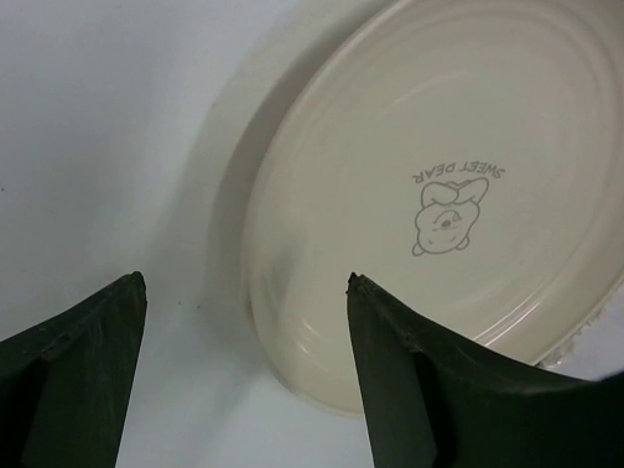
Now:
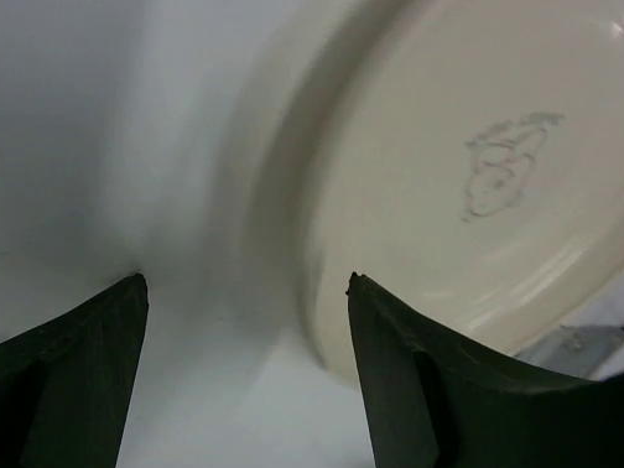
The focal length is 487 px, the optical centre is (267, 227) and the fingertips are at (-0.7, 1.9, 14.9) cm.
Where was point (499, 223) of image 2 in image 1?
[450, 263]
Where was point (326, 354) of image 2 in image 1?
[291, 376]
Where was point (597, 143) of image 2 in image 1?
[541, 203]
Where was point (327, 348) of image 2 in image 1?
[292, 370]
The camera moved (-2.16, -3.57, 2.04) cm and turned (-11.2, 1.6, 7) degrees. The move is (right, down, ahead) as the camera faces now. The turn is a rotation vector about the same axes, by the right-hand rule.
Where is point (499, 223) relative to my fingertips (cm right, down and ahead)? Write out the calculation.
In image 1: (450, 263)
Lens distortion: small
Without the rotation = (450, 263) rotated by (11.2, -1.6, -7) degrees = (433, 146)
Disparity in y = 146 - 223 = -77 px
Pixels from centre = 146 - 227 = -81 px
Depth = (focal length * move down - pixels from centre * move ahead) / disparity = (487 * (-3.57) - (-81) * 2.04) / (-77) = (-1738.59 - (-165.24)) / (-77) = -1573.35 / (-77) = 20.4 cm
Right of the camera = (x - centre x) * depth / focal length = (499 - 267) * 20.4 / 487 = 9.7 cm
Down from the camera = (y - centre y) * depth / focal length = (223 - 227) * 20.4 / 487 = -0.2 cm
From the fingertips = (right, down, depth) - fingertips = (9.7, -0.2, 20.4) - (-0.7, 1.9, 14.9) = (10.4, -2.1, 5.5) cm
Would closing now pinch that exact spot? no
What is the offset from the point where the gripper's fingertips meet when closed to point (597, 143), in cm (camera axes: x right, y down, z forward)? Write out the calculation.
In image 1: (541, 203)
Lens distortion: small
Without the rotation = (541, 203) rotated by (11.2, -1.6, -7) degrees = (522, 73)
Disparity in x = 522 - 597 = -75 px
Pixels from centre = 522 - 267 = 255 px
Depth = (focal length * move right - pixels from centre * move ahead) / disparity = (487 * (-2.16) - 255 * 2.04) / (-75) = (-1051.92 - 520.2) / (-75) = -1572.12 / (-75) = 21.0 cm
Right of the camera ~ 14.5 cm
Down from the camera ~ -3.7 cm
From the fingertips = (right, down, depth) - fingertips = (14.5, -3.7, 21.0) - (-0.7, 1.9, 14.9) = (15.2, -5.6, 6.1) cm
Would closing now pinch that exact spot? no
